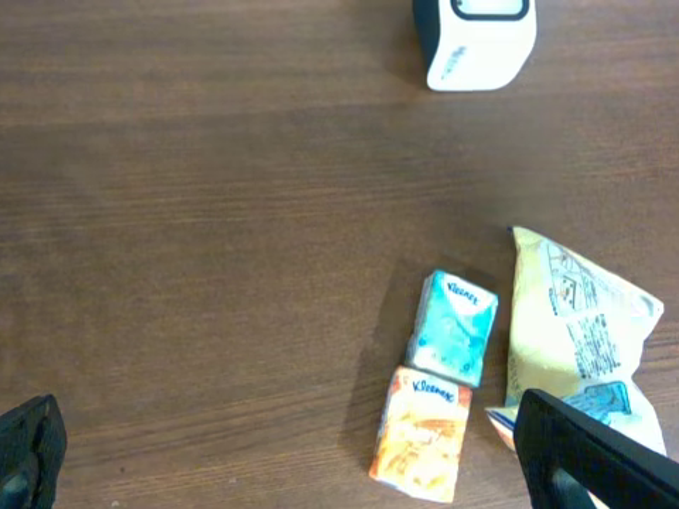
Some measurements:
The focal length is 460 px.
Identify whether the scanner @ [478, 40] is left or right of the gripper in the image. right
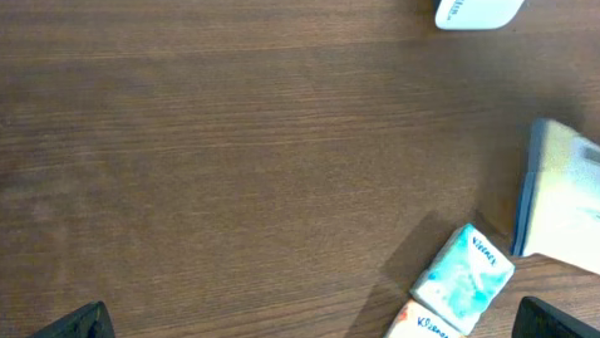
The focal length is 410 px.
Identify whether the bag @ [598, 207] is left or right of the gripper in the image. right
